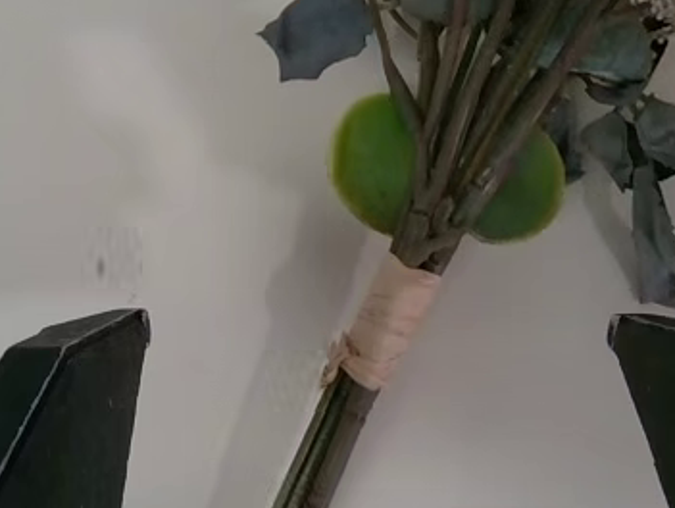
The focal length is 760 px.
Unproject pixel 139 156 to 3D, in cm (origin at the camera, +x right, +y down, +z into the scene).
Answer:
(-4.5, -2.2, 17.1)

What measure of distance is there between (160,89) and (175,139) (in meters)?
0.012

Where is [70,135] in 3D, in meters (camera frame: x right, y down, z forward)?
(-0.060, -0.027, 0.169)

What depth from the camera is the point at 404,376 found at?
0.176 m

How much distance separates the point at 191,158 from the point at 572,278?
93 mm

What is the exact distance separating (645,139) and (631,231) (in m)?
0.023

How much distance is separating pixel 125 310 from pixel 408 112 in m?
0.074

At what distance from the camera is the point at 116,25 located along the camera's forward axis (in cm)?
17.1

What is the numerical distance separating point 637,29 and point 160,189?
10.7 centimetres

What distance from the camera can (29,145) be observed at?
16.7 centimetres

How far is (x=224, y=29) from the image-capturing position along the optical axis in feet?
0.572

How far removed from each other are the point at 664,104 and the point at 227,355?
11.3cm

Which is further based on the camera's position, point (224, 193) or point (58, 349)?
point (224, 193)

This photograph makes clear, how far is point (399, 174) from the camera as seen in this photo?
0.493 feet

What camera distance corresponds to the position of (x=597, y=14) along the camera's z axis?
0.146m

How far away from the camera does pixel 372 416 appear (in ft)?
0.575

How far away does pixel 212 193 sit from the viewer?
173mm

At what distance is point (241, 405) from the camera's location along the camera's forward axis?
0.563ft

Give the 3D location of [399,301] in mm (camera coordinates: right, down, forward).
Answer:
(12, 9, 152)

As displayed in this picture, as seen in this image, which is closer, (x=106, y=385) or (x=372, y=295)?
(x=106, y=385)
